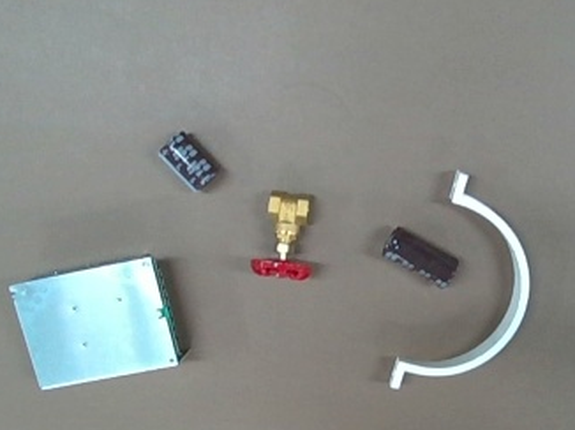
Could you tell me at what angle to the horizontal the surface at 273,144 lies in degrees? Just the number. 0
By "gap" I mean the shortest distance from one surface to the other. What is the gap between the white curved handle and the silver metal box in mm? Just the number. 183
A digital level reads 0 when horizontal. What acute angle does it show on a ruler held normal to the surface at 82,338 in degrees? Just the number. 89
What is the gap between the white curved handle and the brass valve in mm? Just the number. 112
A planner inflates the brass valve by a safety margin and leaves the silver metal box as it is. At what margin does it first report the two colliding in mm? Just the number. 101
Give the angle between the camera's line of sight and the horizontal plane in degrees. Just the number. 80
